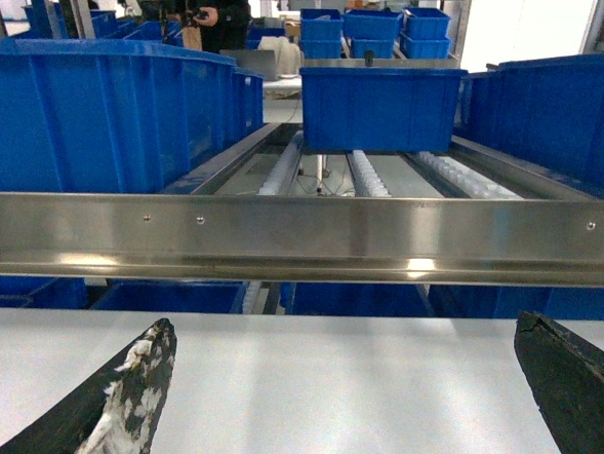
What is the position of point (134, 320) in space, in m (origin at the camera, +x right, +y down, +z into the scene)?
(-0.211, 0.119, 0.524)

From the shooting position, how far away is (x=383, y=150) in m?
0.903

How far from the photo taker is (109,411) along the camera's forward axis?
0.070 meters

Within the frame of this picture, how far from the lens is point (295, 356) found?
46.8 centimetres

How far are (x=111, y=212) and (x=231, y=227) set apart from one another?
12.5cm

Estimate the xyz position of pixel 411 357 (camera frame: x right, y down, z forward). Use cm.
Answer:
(12.4, 14.9, 46.4)

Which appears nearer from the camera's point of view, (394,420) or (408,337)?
(394,420)

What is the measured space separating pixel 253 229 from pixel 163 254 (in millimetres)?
105

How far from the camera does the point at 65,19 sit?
1.033 m

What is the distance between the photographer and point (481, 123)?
905 millimetres

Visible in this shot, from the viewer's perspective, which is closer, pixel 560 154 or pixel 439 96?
pixel 560 154

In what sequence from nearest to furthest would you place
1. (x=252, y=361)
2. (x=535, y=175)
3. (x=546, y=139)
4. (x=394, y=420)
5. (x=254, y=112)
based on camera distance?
1. (x=394, y=420)
2. (x=252, y=361)
3. (x=535, y=175)
4. (x=546, y=139)
5. (x=254, y=112)

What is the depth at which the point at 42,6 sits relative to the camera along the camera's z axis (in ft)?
3.419

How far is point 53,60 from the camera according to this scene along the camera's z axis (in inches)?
15.80

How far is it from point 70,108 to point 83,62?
1.92 inches

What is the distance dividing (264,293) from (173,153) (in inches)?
27.74

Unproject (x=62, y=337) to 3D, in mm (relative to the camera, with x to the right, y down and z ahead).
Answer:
(-288, 133, 499)

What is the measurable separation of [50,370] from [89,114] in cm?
27.9

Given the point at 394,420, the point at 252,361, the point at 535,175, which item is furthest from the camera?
the point at 535,175

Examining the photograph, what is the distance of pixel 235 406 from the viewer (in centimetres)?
41.0

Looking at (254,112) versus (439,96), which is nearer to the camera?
(439,96)

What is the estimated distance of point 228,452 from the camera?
1.206 ft
